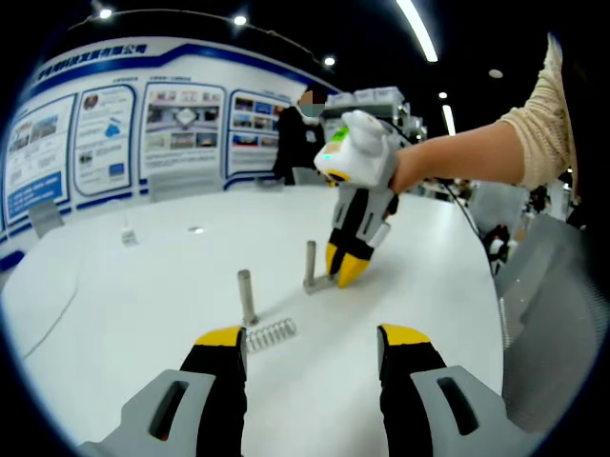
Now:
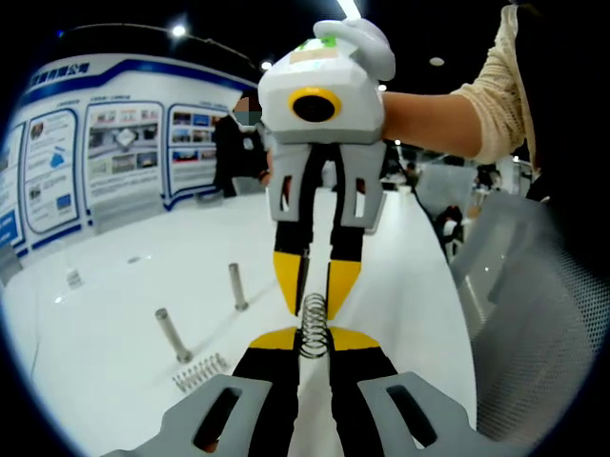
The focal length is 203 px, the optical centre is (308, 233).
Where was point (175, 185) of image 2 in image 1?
[233, 167]
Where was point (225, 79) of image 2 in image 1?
[289, 71]
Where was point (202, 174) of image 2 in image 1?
[261, 160]
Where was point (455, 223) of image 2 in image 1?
[501, 242]
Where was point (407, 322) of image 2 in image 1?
[453, 319]
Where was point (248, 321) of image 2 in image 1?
[314, 296]
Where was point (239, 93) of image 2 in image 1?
[304, 86]
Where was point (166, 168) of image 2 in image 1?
[225, 150]
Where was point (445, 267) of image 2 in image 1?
[490, 278]
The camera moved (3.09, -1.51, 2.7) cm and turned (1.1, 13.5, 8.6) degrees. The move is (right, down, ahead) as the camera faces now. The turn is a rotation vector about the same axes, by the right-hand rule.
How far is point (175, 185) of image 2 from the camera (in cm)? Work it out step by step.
In image 1: (233, 167)
Lens distortion: too large to triangulate
Depth by eye ≈ 185.5 cm
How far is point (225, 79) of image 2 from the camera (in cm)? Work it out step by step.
In image 1: (289, 71)
Lens distortion: too large to triangulate
Depth by eye ≈ 203.6 cm
